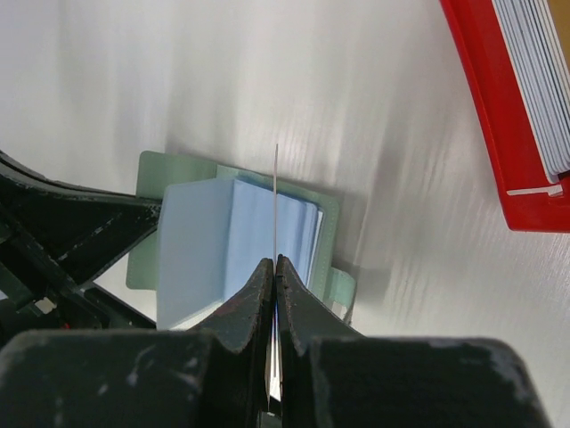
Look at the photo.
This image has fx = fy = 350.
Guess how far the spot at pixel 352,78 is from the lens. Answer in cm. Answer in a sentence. Along the camera's viewing axis, the spot at pixel 352,78 is 19.4cm out.
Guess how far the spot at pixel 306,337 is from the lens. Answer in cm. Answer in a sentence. Along the camera's viewing axis, the spot at pixel 306,337 is 7.1cm out.
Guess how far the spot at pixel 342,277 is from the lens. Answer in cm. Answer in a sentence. Along the camera's viewing axis, the spot at pixel 342,277 is 21.7cm out.
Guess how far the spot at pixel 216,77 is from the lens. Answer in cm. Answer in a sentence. Along the camera's viewing axis, the spot at pixel 216,77 is 24.4cm out.
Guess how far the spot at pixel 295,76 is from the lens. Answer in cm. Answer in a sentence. Along the camera's viewing axis, the spot at pixel 295,76 is 21.2cm out.
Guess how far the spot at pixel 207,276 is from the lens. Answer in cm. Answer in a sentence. Along the camera's viewing axis, the spot at pixel 207,276 is 23.3cm out.
